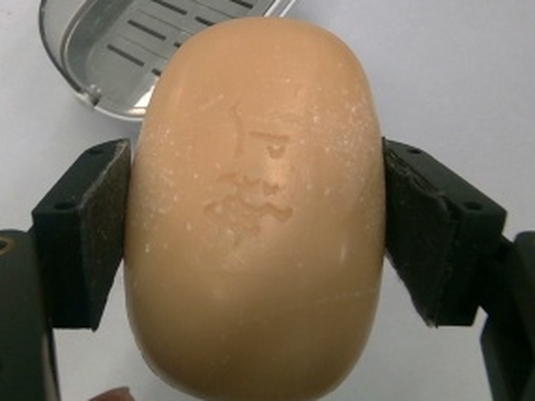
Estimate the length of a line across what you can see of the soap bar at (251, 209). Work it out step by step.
True size ~ 5.6 cm
Opposite edges: (128, 209), (382, 209)
Apparent size = 382 - 128 = 254 px
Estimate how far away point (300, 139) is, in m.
0.083
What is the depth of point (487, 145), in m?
0.208
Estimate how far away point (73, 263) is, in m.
0.074
